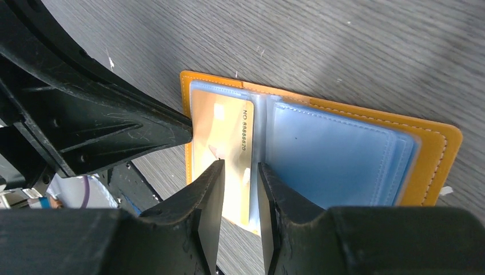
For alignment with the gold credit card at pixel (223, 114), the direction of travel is left.
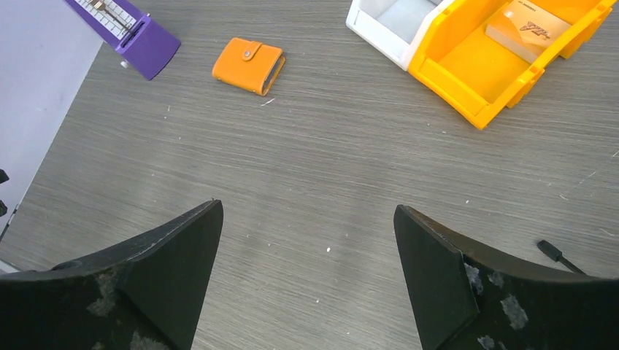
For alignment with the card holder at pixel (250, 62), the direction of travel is left.
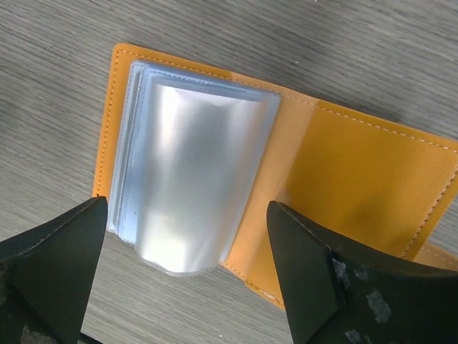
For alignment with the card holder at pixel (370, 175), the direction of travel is right.
